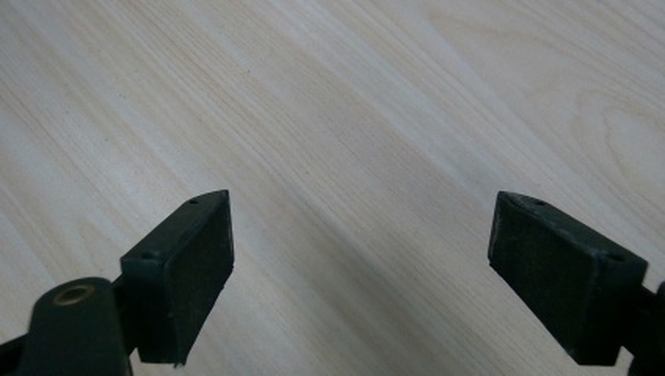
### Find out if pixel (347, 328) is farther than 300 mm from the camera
Nope.

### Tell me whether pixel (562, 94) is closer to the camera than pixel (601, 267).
Nope.

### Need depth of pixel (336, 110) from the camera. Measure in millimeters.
149 mm.

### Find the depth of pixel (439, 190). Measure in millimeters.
141 mm.

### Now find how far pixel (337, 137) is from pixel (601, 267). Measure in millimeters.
103 mm.

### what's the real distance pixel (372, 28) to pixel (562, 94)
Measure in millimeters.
88 mm.

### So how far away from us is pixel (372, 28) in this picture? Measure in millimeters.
156 mm.

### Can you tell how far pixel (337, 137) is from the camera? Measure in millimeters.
146 mm.

